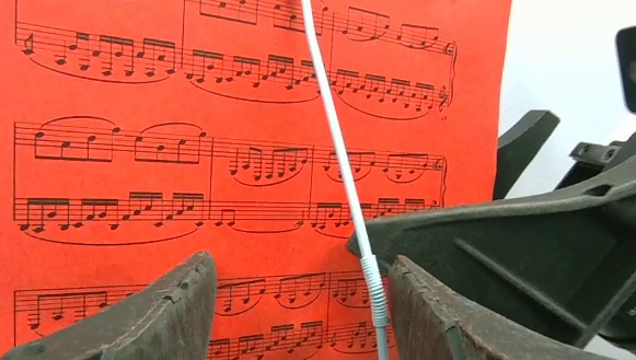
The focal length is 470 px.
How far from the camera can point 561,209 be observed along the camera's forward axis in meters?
0.15

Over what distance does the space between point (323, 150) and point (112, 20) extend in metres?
0.08

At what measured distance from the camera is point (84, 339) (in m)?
0.08

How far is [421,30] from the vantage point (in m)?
0.19

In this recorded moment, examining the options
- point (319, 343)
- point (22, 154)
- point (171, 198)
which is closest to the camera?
point (22, 154)

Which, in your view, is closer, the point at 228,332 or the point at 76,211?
the point at 76,211

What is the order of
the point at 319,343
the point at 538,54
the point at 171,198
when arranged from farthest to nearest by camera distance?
the point at 538,54 → the point at 319,343 → the point at 171,198

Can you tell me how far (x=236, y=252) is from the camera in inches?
6.35

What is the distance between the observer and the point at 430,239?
15.9 cm

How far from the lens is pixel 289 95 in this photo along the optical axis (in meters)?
0.17

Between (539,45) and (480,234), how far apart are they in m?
0.33

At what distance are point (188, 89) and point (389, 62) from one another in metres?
0.08

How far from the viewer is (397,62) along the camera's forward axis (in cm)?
18.6

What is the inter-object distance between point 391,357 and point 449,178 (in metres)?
0.08

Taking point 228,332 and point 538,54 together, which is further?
point 538,54

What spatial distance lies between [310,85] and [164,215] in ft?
0.22

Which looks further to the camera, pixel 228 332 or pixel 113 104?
pixel 228 332

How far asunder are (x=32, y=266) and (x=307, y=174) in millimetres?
92

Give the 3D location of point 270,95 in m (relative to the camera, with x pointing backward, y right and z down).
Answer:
(-0.163, -0.016, -0.029)

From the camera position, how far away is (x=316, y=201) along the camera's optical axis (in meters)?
0.17

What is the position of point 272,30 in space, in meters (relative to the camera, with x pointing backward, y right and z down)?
(-0.162, -0.016, -0.050)

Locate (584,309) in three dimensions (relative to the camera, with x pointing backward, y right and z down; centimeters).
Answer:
(-15.5, 8.8, 4.3)

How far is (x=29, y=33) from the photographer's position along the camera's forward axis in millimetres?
128
